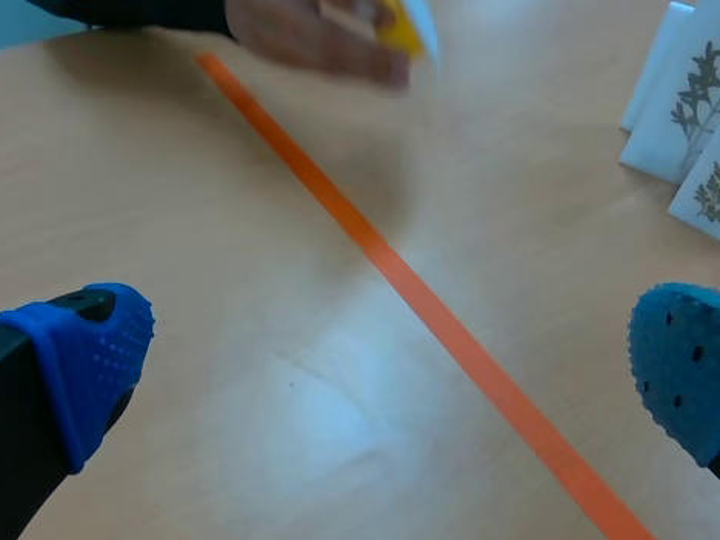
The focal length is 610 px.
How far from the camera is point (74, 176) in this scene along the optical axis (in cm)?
42.5

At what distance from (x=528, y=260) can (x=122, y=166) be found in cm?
29.2

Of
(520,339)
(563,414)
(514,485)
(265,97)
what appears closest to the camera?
(514,485)

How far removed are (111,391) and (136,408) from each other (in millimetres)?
233

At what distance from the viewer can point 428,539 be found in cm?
27.7

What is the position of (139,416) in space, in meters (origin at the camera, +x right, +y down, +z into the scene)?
(-0.114, 0.076, 0.308)

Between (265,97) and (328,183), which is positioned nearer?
(328,183)

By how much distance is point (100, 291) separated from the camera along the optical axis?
9.8 centimetres

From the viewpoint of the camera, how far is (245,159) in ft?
1.47

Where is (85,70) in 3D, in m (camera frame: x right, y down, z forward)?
(-0.235, -0.171, 0.511)

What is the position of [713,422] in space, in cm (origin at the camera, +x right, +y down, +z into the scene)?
(5.3, 2.3, 9.1)

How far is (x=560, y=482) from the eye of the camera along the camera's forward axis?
0.981 feet

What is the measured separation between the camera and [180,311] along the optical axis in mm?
353

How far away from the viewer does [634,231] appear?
424 millimetres

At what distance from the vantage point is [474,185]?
444 mm

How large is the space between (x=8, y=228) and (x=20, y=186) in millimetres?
41

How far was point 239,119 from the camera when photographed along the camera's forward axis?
1.568 feet

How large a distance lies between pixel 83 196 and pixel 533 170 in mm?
324

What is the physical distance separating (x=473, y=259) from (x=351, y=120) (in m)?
0.17

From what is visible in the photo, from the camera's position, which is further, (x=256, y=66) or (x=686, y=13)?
(x=256, y=66)

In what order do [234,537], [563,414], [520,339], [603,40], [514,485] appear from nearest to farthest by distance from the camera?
[234,537]
[514,485]
[563,414]
[520,339]
[603,40]

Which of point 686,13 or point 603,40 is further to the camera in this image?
point 603,40

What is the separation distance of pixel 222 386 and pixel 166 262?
0.324 feet
